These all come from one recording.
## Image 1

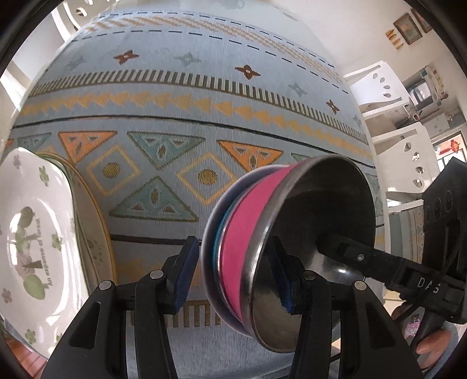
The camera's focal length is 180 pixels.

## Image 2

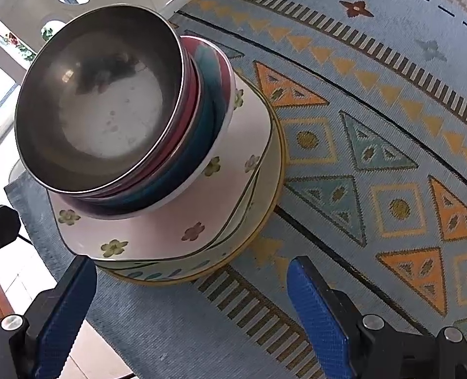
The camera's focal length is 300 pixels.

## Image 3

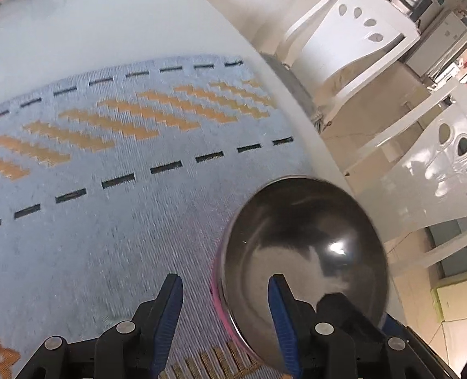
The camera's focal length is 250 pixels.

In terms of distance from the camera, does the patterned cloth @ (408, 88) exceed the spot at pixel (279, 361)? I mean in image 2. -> yep
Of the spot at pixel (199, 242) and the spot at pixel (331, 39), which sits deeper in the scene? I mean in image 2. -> The spot at pixel (331, 39) is the more distant one.
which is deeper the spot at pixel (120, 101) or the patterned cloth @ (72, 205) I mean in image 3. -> I think the spot at pixel (120, 101).
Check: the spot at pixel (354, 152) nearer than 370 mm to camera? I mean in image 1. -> yep
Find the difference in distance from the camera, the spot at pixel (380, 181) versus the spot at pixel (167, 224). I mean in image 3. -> About 410 mm.
